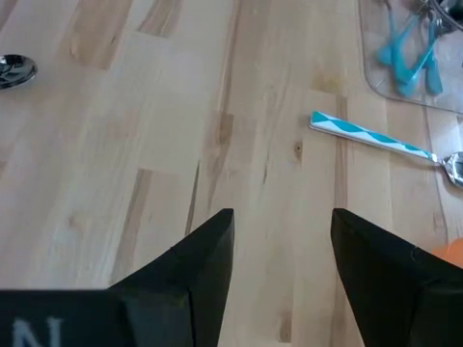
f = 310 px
### Is the light-blue patterned handle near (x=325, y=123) lost if only the right half of the frame is kept?
[A] no
[B] yes
A

### Is there more horizontal room between the light-blue patterned handle and the left edge of the photo than between it and the right edge?
[A] yes
[B] no
A

